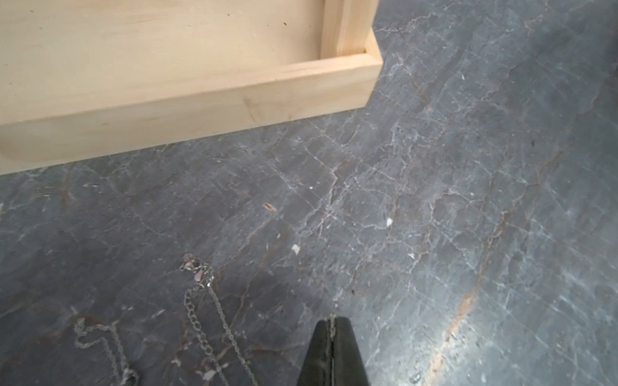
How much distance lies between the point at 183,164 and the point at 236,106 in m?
0.045

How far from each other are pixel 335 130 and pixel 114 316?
0.141 metres

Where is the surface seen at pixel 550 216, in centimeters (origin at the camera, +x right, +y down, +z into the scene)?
(14.7, 1.3, 14.7)

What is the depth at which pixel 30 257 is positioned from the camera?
133 mm

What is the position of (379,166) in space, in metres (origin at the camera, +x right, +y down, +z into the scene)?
(0.042, -0.015, 0.151)

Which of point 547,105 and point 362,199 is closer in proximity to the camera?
point 362,199

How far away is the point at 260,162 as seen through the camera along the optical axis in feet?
0.487

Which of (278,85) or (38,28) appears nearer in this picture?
(278,85)

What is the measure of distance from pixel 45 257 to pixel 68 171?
1.59 inches

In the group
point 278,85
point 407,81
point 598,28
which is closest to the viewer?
point 278,85

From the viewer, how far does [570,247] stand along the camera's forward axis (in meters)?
0.143

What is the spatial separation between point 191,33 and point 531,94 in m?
0.228

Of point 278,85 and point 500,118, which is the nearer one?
point 278,85

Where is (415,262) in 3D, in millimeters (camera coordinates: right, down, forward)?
(58, 35, 138)

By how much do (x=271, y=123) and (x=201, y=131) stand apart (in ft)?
0.124

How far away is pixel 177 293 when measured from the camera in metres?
0.131

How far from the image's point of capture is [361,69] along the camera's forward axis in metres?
0.124

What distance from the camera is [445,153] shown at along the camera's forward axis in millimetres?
154

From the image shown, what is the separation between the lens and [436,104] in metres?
0.163

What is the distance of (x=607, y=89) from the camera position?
6.78 inches

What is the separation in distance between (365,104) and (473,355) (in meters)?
0.141

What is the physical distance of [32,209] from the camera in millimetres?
138

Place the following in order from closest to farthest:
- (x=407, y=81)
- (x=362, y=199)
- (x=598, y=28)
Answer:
1. (x=362, y=199)
2. (x=407, y=81)
3. (x=598, y=28)
